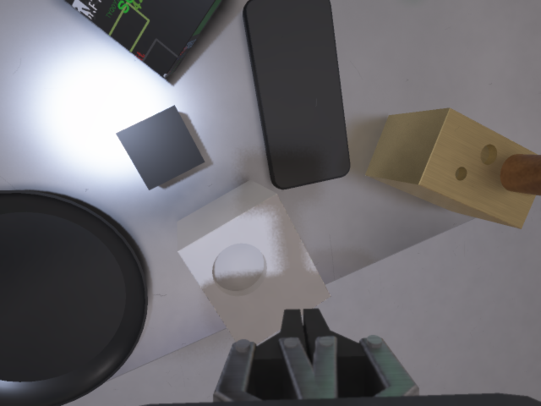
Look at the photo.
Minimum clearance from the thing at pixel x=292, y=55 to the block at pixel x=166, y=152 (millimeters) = 51
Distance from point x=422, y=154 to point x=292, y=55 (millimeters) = 120
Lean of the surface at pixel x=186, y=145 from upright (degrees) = 90
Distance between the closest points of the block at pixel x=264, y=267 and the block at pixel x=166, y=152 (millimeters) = 33
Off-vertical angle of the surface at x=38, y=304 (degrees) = 90
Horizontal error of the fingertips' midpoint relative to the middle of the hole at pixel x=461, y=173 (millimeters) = 155
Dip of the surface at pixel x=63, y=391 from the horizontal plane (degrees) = 36
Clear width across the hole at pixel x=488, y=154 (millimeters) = 14
